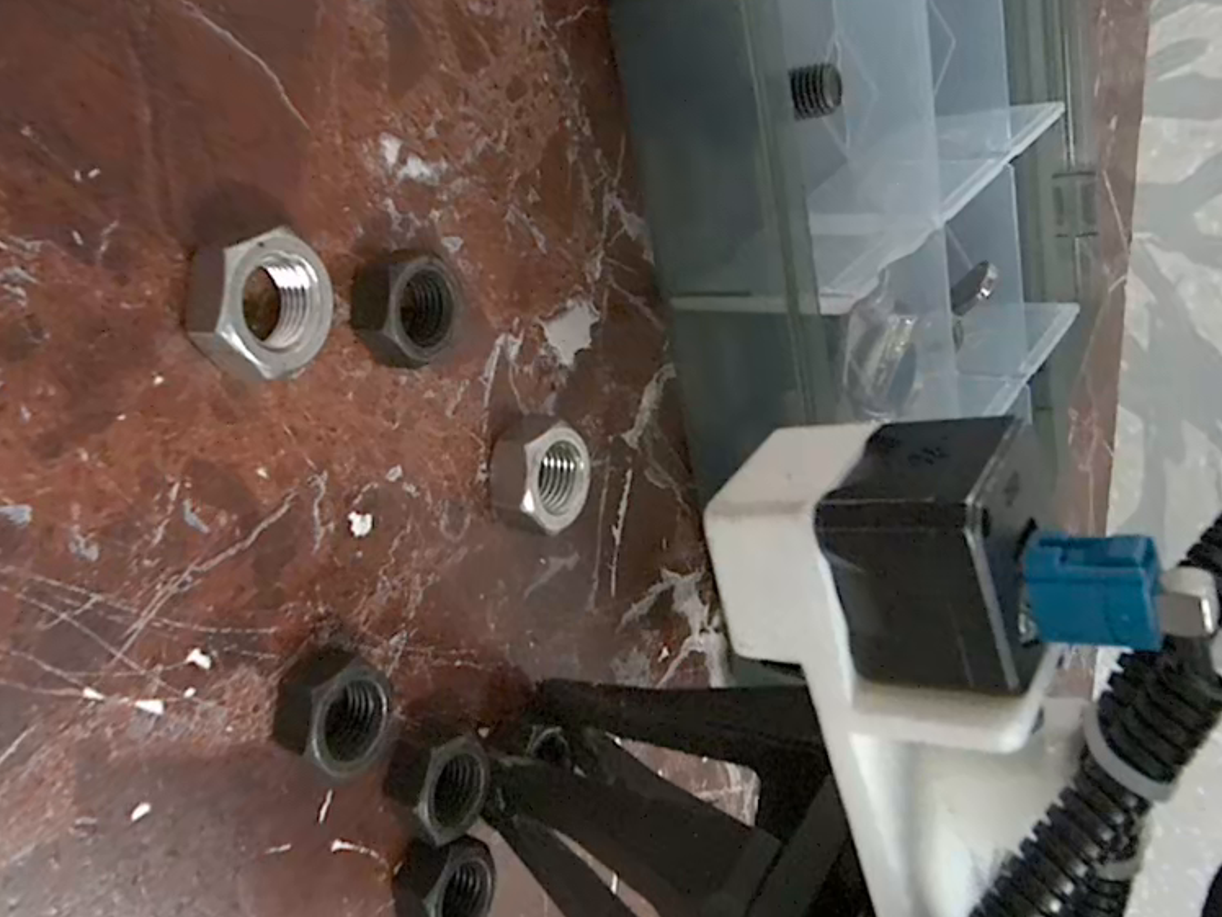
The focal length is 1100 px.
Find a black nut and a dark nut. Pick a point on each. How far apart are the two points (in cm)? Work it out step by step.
Black nut: at (337, 711), depth ≈ 22.3 cm
Dark nut: at (445, 875), depth ≈ 23.9 cm
Difference in the image plane ≈ 4.3 cm
Depth difference = 23.9 − 22.3 = 1.6 cm
Distance = √(difference in the image plane² + depth difference²) = √(4.3² + 1.6²) = 4.6 cm
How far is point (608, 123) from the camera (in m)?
0.287
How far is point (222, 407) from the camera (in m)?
0.204
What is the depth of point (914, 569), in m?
0.157
